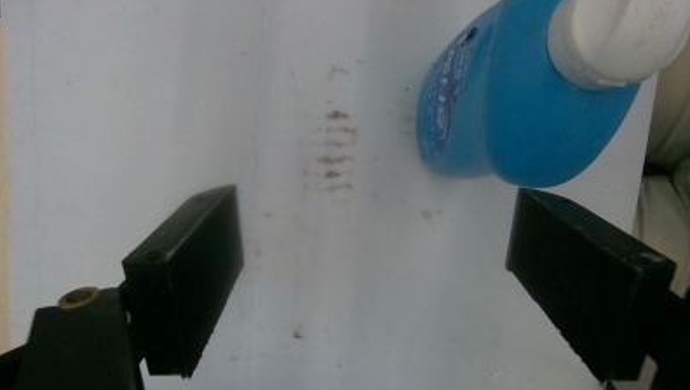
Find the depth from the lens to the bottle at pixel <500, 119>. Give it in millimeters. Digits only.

138

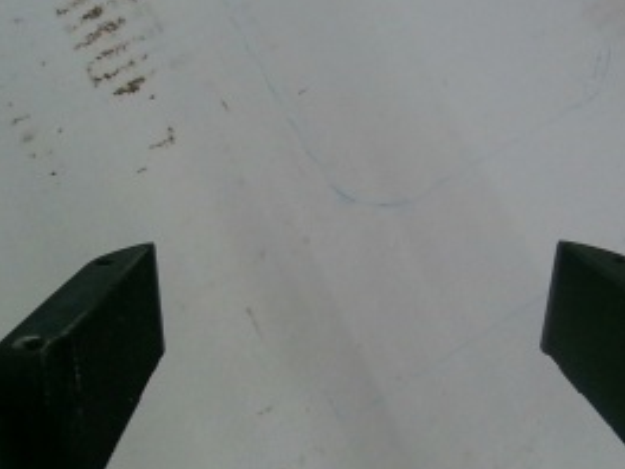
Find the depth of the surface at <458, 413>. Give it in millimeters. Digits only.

235

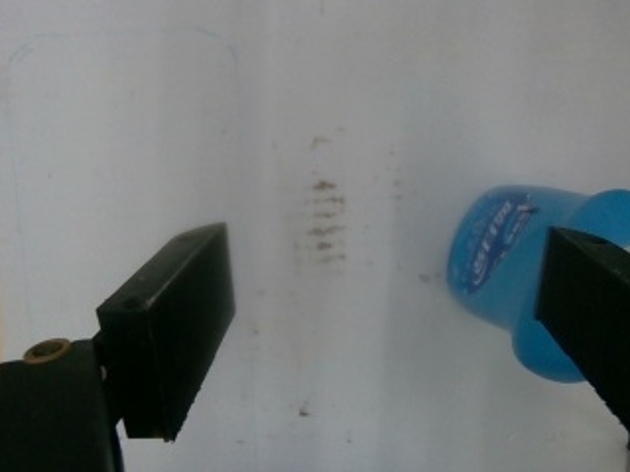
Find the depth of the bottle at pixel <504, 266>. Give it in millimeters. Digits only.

207

